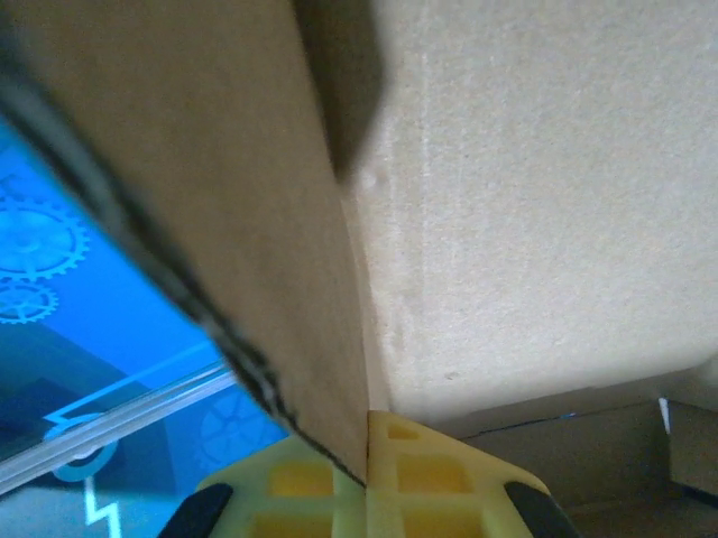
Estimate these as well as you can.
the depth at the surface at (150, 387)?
76.7 cm.

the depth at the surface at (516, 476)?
6.4 cm.

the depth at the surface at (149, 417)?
77.0 cm.

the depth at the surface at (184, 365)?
76.2 cm.

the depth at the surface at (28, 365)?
60.7 cm.

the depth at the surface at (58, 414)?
71.6 cm.

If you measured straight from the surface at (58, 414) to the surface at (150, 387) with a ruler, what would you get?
14.2 cm.

